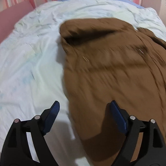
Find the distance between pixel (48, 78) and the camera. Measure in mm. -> 187 mm.
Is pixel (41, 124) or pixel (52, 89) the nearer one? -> Pixel (41, 124).
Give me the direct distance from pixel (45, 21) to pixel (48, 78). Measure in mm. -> 516 mm.
